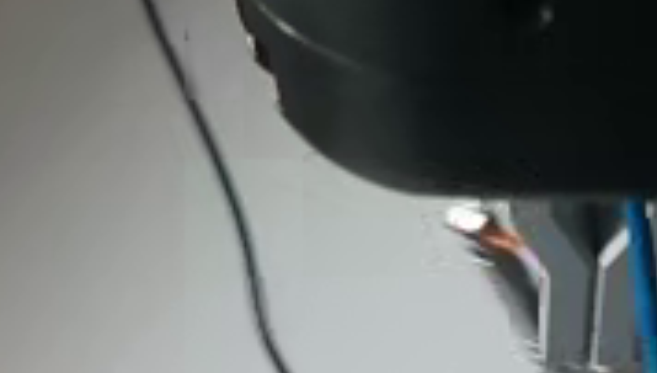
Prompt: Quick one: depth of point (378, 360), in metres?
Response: About 1.307 metres

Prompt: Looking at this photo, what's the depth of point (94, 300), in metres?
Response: About 1.582 metres

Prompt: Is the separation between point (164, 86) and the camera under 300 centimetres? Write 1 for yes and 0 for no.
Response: 1

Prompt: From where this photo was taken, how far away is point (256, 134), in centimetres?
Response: About 165.3 centimetres

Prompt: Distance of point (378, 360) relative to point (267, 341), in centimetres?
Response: About 15.1 centimetres

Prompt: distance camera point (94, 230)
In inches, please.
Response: About 66.0 inches

